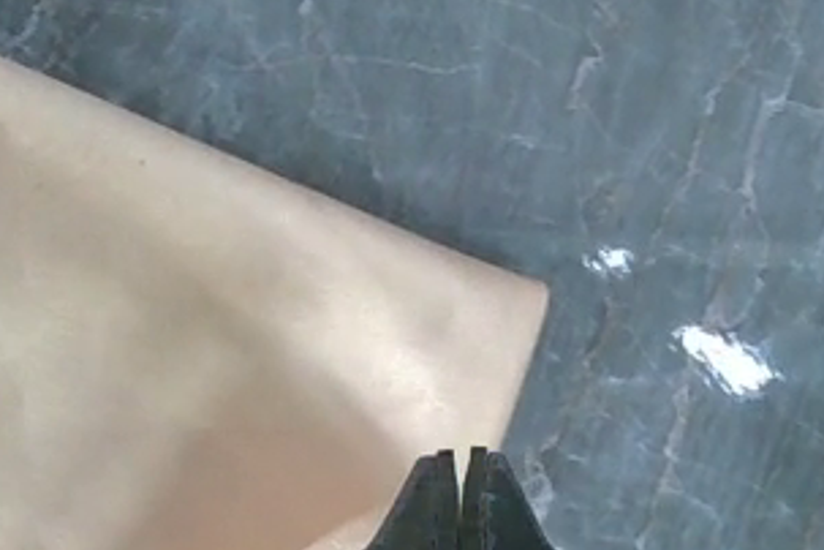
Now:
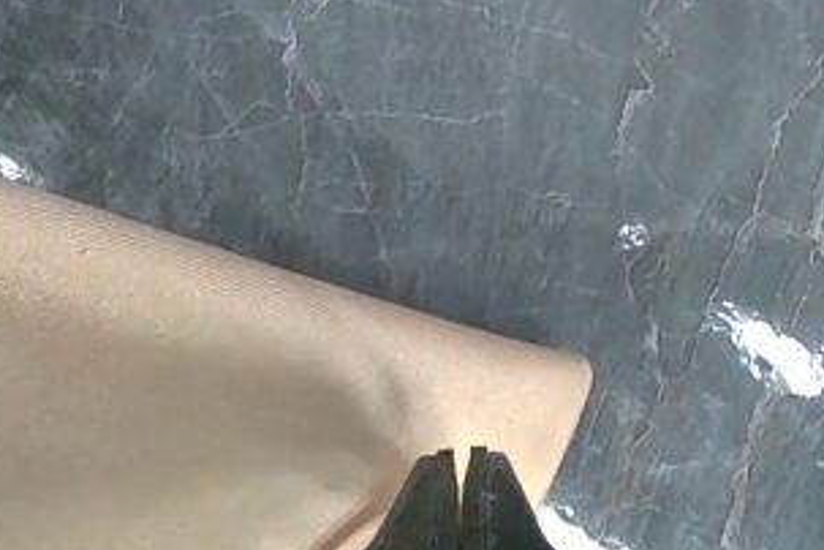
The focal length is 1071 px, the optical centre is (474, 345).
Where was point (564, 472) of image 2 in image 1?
[528, 375]
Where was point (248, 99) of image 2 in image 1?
[273, 40]
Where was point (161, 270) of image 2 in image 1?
[204, 165]
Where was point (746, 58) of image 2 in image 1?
[683, 37]
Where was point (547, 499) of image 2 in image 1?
[512, 395]
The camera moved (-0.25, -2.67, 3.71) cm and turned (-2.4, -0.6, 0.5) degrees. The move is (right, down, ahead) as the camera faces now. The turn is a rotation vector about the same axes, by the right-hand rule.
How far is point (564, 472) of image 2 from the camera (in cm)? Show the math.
In image 1: (528, 375)
Lens distortion: small
With the camera's turn undone = (528, 375) rotated by (2.4, 0.6, -0.5) degrees = (539, 330)
Disparity in y = 330 − 472 = -142 px
Pixels from centre = 330 − 345 = -15 px
Depth = (focal length × move down − pixels from centre × move ahead) / disparity = (1071 × (-2.67) − (-15) × 3.71) / (-142) = (-2859.57 − (-55.65)) / (-142) = -2803.92 / (-142) = 19.7 cm
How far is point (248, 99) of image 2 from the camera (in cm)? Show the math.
In image 1: (273, 40)
Lens distortion: small
With the camera's turn undone = (273, 40) rotated by (2.4, 0.6, -0.5) degrees = (279, -7)
Disparity in y = -7 − 99 = -106 px
Pixels from centre = -7 − 345 = -352 px
Depth = (focal length × move down − pixels from centre × move ahead) / disparity = (1071 × (-2.67) − (-352) × 3.71) / (-106) = (-2859.57 − (-1305.92)) / (-106) = -1553.65 / (-106) = 14.7 cm
